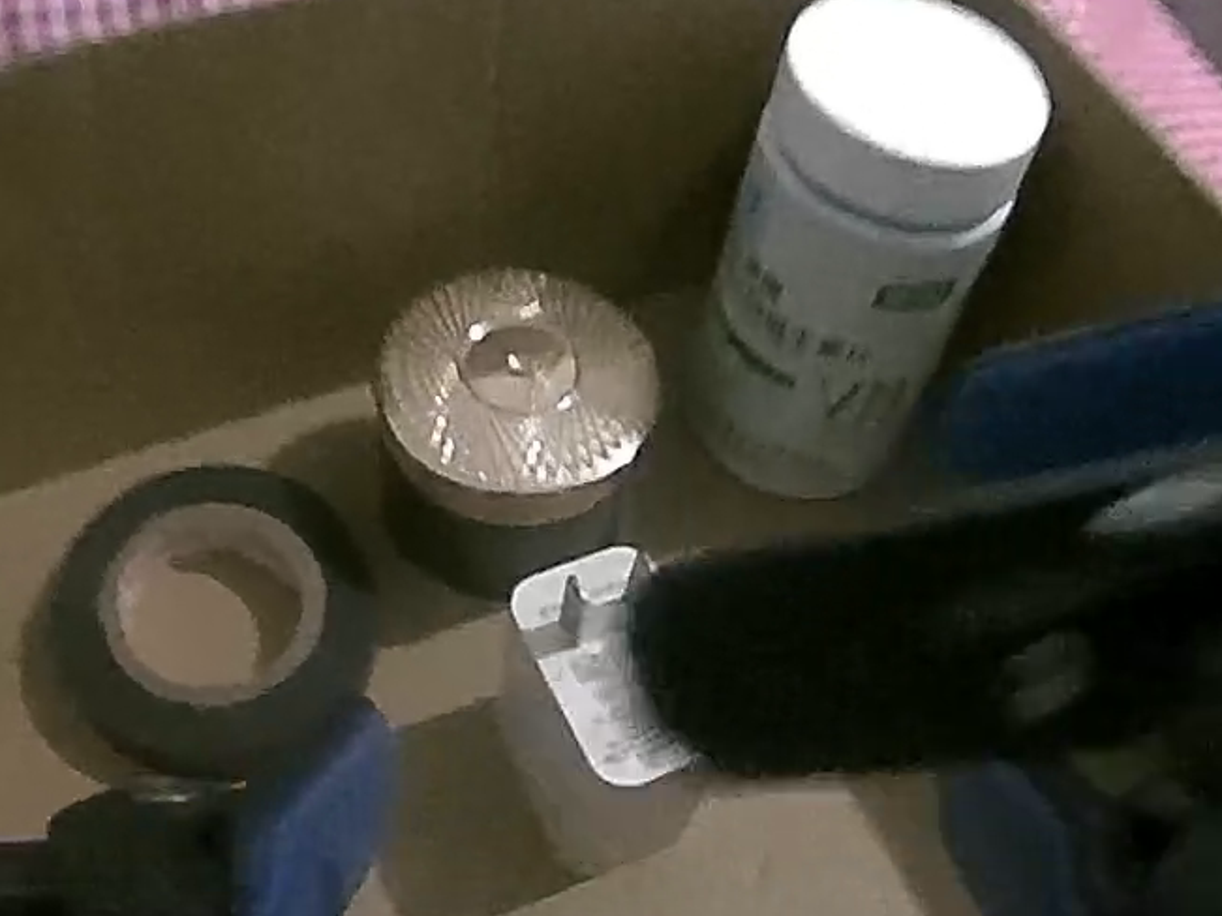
Suppose a gust pushed the white plug adapter leftward in the camera's view. Would that bring it nearer to the white pill bottle at (886, 239) side to side? -> No.
A scanner reads this picture one horizontal line at a time, beginning with the bottom line. Which of the white pill bottle at (886, 239) or the white plug adapter does it reach first? -> The white plug adapter.
Is a small rightward camera yaw a good way to centre the white pill bottle at (886, 239)? -> Yes.
